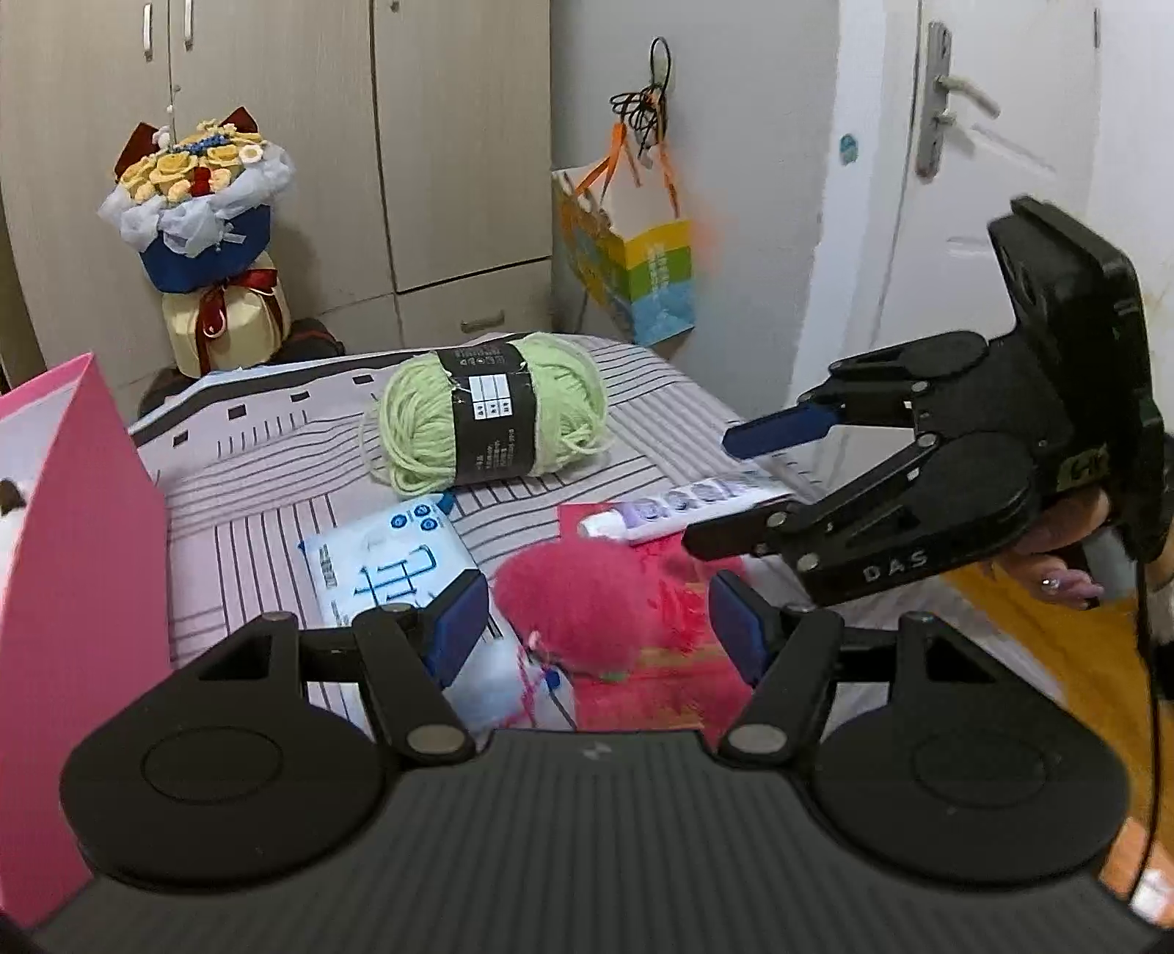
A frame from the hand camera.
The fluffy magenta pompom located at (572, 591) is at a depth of 0.20 metres.
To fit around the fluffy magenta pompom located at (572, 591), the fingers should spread 0.05 metres.
